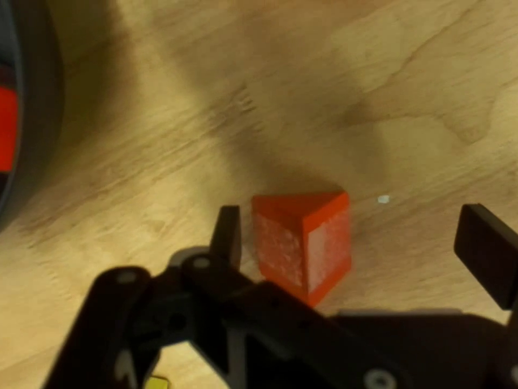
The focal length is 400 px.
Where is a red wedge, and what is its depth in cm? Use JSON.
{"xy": [303, 243], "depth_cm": 16.6}
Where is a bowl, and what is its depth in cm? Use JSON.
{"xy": [39, 108], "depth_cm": 14.3}
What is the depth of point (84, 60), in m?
0.186
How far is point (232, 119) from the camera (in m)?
0.190
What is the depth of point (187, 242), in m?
0.205
